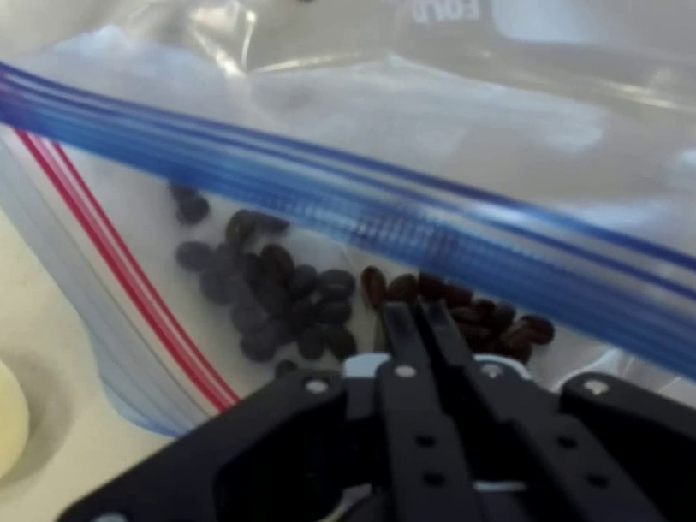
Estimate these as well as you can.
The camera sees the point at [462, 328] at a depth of 18 centimetres.
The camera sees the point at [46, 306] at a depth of 16 centimetres.
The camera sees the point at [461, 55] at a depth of 20 centimetres.
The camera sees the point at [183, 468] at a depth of 9 centimetres.
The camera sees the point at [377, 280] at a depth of 18 centimetres.
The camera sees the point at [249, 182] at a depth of 18 centimetres.
